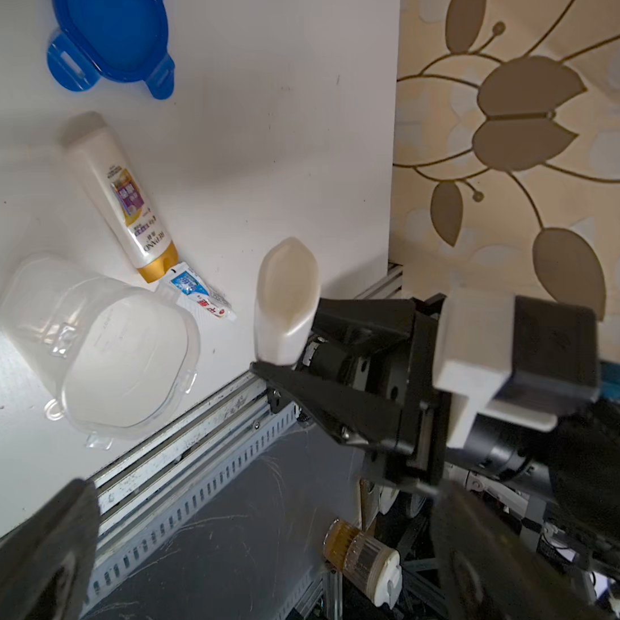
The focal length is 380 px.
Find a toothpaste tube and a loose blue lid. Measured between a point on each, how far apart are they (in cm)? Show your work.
Toothpaste tube: pixel (201, 298), depth ≈ 39.7 cm
Loose blue lid: pixel (108, 21), depth ≈ 27.9 cm
Gap across the image ≈ 20.1 cm
Depth gap = 39.7 - 27.9 = 11.8 cm
Straight-line distance = √(gap across the image² + depth gap²) = √(20.1² + 11.8²) = 23.3 cm
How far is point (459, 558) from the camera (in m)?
0.08
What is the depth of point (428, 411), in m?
0.19
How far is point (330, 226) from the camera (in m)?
0.55
